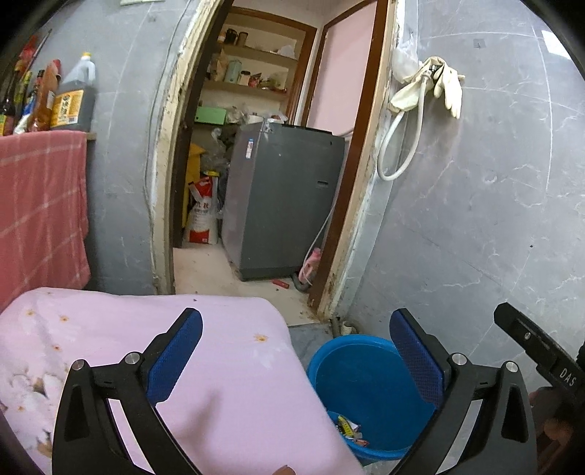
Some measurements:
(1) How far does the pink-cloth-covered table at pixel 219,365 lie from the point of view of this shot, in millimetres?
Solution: It's roughly 194 millimetres from the lens.
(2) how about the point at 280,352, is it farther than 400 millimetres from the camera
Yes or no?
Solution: no
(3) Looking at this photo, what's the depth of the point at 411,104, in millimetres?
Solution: I'd estimate 574 millimetres.
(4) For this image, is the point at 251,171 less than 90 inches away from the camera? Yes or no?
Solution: yes
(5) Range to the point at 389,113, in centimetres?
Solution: It's roughly 68.5 centimetres from the lens.
